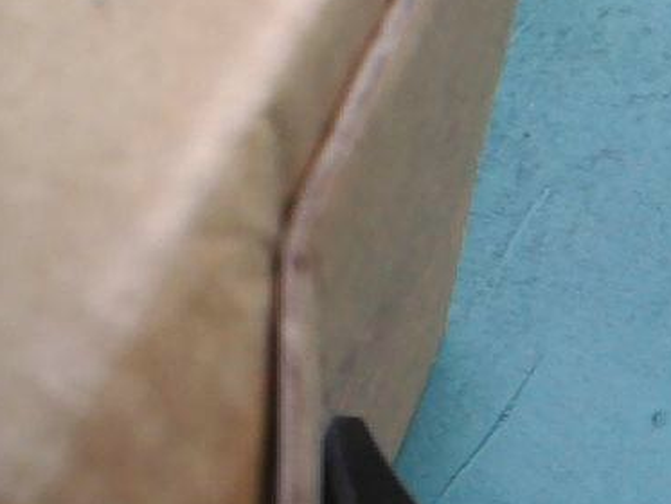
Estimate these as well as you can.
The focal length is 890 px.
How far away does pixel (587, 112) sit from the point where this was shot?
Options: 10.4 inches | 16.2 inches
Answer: 10.4 inches
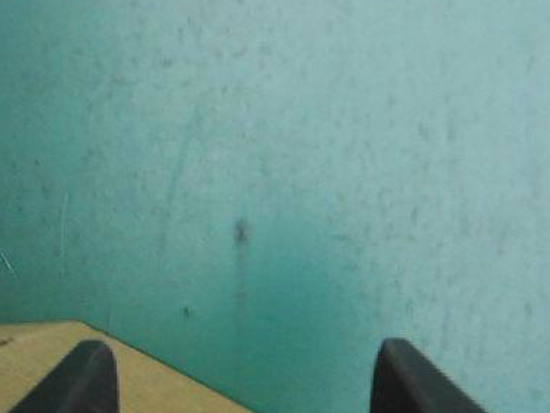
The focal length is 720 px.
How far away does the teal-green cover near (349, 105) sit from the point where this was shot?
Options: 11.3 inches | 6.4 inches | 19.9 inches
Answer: 11.3 inches
